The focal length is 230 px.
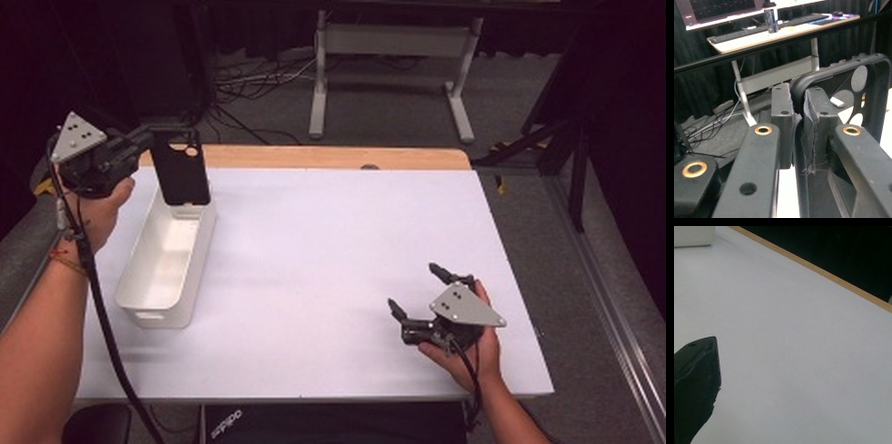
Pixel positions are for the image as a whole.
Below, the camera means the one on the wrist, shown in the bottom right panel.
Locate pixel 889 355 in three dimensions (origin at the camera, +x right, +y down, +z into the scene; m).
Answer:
(0.143, 0.028, 0.295)

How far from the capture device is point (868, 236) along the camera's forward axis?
1.609 metres

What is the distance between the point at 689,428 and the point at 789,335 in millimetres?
212

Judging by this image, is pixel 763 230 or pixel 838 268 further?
pixel 838 268

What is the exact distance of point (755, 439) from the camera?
0.167m

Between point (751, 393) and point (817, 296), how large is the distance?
23.8cm

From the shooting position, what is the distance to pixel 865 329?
1.102 ft

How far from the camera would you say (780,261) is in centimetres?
47.5

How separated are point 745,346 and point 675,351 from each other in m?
0.067

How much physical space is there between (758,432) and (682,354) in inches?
4.52

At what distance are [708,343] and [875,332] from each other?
0.299m

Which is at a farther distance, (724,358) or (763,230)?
(763,230)

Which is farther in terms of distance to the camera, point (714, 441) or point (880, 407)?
point (880, 407)

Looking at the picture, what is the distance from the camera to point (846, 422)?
0.196 metres

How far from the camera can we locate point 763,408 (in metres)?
0.189

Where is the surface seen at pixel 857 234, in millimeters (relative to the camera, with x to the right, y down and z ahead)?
(532, -716, 1563)

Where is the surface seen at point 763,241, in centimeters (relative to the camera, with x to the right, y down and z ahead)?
(-5.5, -26.2, 63.1)

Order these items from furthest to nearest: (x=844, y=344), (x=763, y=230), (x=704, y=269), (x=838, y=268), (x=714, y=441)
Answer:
(x=838, y=268)
(x=763, y=230)
(x=704, y=269)
(x=844, y=344)
(x=714, y=441)

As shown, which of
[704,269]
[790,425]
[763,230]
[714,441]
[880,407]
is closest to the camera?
[714,441]

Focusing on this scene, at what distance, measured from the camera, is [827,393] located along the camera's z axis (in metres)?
0.217

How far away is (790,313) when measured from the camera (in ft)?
1.053

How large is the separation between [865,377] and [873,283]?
70.02 inches

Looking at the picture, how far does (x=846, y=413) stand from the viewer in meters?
0.204
